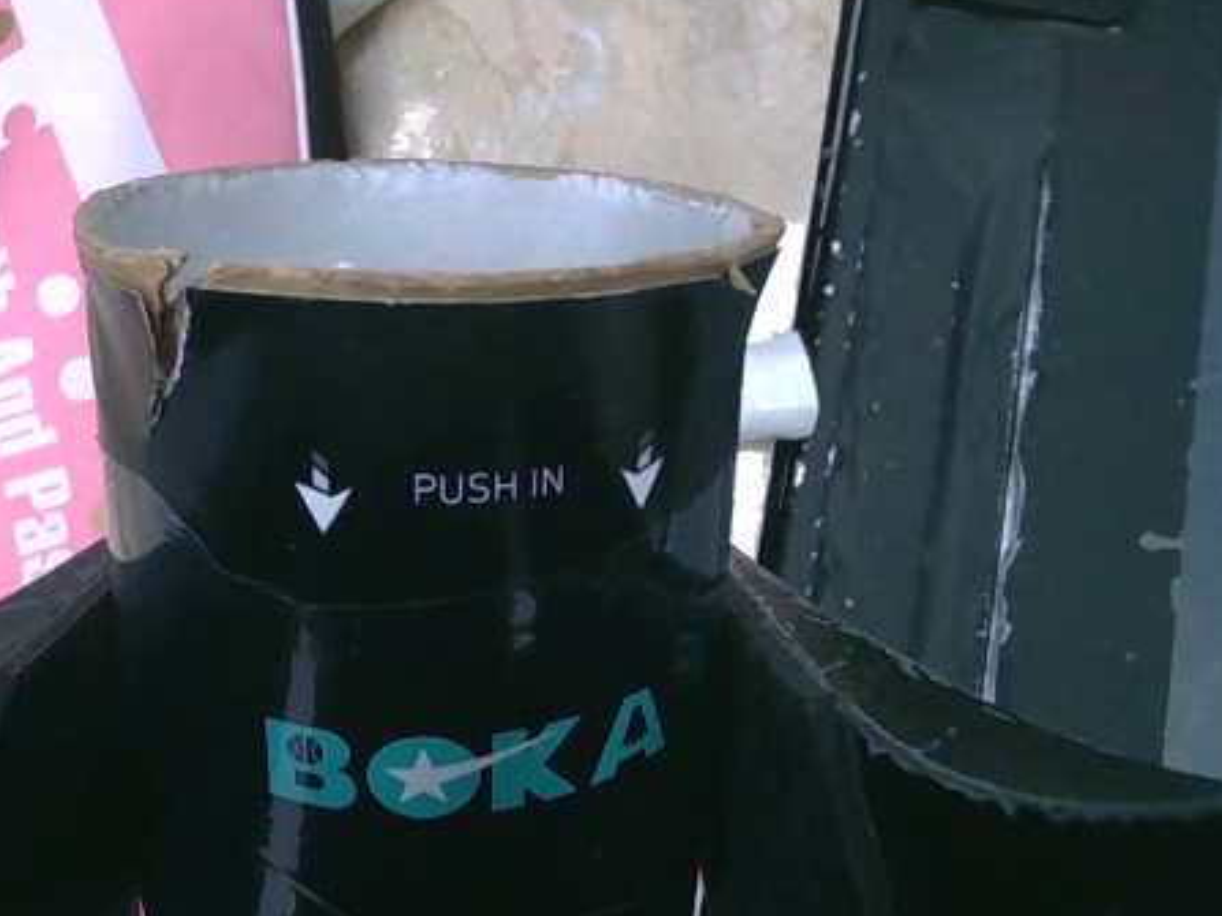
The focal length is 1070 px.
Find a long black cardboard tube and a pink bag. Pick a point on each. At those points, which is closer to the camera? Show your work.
Long black cardboard tube: at (419, 403), depth ≈ 7.8 cm
Pink bag: at (12, 6), depth ≈ 31.1 cm
Comparison: 7.8 < 31.1
Closer to the camera: long black cardboard tube
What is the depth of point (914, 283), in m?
0.323
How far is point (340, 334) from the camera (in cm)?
7.6
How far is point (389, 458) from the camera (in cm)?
7.9
